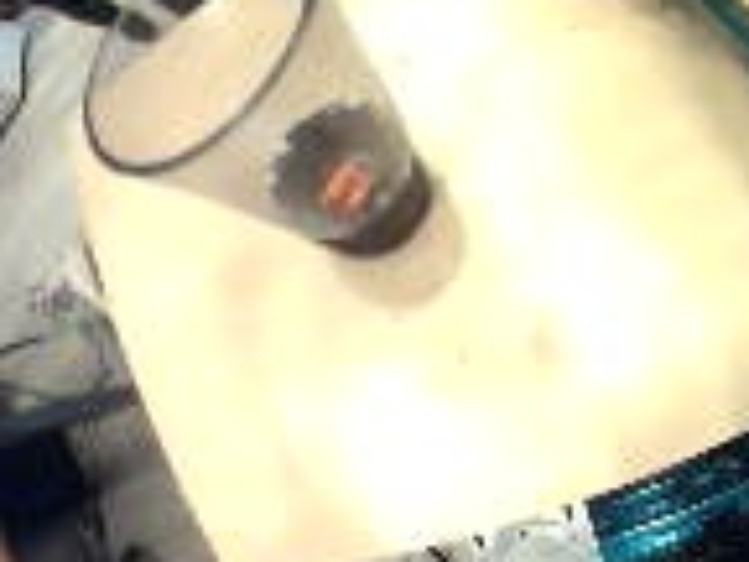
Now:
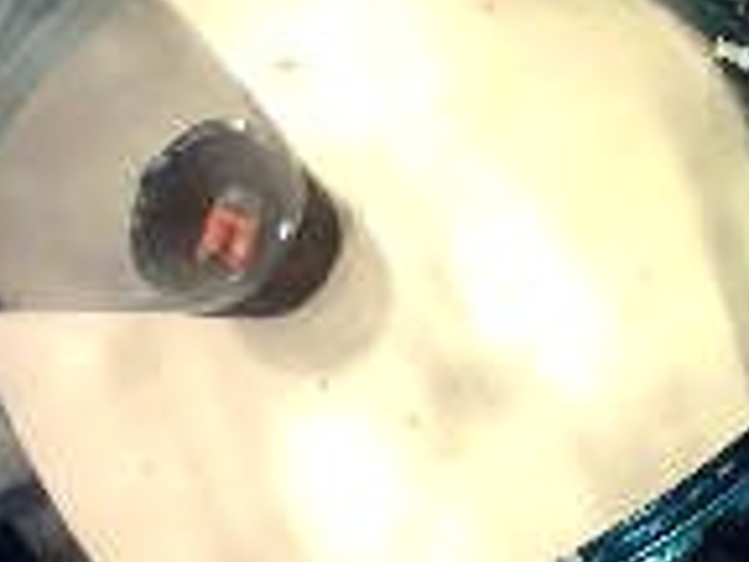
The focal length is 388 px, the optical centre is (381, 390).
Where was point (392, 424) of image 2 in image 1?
[447, 361]
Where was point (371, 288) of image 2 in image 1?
[449, 246]
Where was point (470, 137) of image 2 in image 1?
[546, 134]
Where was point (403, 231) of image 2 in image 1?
[480, 204]
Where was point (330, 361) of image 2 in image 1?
[405, 301]
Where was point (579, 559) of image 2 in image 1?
[587, 515]
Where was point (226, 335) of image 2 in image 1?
[321, 269]
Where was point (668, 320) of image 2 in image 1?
[696, 313]
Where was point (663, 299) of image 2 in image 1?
[693, 294]
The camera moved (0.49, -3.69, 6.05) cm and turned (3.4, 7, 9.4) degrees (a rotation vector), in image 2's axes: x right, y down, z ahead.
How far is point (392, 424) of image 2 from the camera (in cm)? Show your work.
Match in image 1: (447, 361)
Lens distortion: small
Corrected for the turn = (447, 361) rotated by (-3.4, -7, -9.4) degrees = (395, 378)
Shift in y = 378 - 424 = -46 px
Pixels from centre = 378 - 390 = -12 px
Depth = (focal length × move down - pixels from centre × move ahead) / shift = (388 × (-3.69) - (-12) × 6.05) / (-46) = (-1431.72 - (-72.6)) / (-46) = -1359.12 / (-46) = 29.5 cm
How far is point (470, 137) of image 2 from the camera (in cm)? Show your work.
Match in image 1: (546, 134)
Lens distortion: too large to triangulate
Depth by eye ≈ 25.3 cm
